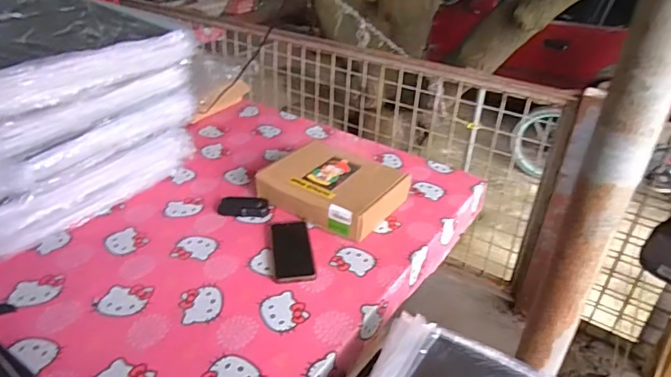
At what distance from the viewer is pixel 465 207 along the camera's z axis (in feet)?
3.629

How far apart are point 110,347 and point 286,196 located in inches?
17.57

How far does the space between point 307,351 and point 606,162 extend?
19.37 inches

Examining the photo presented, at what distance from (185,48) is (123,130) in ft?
0.729

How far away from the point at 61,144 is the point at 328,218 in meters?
0.516

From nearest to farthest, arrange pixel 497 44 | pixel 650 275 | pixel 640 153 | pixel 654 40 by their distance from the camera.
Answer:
pixel 654 40
pixel 640 153
pixel 650 275
pixel 497 44

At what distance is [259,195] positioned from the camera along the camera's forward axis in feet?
3.510

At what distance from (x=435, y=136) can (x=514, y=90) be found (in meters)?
0.279

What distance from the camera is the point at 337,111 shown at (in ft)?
4.846

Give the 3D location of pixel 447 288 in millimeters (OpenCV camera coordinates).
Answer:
(343, 306, 1435)

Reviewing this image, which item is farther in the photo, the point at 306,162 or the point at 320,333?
the point at 306,162

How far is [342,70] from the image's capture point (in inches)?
55.81

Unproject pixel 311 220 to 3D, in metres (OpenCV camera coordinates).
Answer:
(-0.050, 0.068, 1.006)

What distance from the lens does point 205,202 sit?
108.0 centimetres

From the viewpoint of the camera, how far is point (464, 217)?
3.660 feet

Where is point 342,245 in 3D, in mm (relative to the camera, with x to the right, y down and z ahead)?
(15, 115, 947)

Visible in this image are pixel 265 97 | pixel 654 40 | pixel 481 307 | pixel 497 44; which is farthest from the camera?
pixel 497 44

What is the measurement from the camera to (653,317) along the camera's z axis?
116.6 cm

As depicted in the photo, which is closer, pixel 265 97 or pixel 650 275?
pixel 650 275

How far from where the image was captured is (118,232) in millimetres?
984

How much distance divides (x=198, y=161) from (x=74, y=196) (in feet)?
1.160

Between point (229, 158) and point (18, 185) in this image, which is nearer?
point (18, 185)

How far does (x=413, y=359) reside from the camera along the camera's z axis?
665 millimetres
